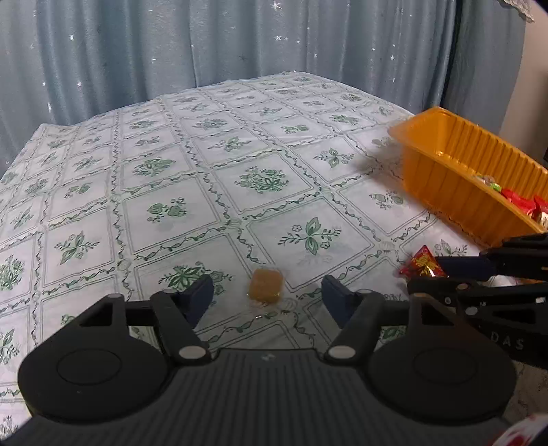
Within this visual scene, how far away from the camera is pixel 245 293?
0.172m

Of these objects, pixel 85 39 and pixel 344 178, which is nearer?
pixel 344 178

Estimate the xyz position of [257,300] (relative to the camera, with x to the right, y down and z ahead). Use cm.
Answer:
(-0.7, 5.7, 16.7)

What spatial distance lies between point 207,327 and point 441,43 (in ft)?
4.851

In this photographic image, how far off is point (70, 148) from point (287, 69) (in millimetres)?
622

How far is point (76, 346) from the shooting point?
5.1 cm

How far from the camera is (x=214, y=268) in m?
0.187

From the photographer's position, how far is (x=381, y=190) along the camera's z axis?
25.5cm

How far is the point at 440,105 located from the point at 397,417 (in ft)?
4.893

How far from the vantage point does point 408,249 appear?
0.197 m

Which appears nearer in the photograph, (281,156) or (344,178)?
(344,178)

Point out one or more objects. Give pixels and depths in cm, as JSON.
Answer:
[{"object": "floral tablecloth", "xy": [171, 165], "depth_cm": 28.8}, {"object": "small brown candy", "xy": [265, 283], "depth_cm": 16.7}, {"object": "tray", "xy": [445, 172], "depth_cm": 19.1}, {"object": "packet", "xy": [423, 264], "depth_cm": 16.6}]

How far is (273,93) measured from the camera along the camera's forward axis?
0.497 meters

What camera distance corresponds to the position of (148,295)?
0.547ft

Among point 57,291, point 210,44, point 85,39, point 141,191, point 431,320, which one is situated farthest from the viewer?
point 210,44

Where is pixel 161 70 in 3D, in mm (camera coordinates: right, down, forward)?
(-258, -358, 512)

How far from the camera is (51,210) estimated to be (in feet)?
0.748

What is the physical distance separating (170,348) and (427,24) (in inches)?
55.72
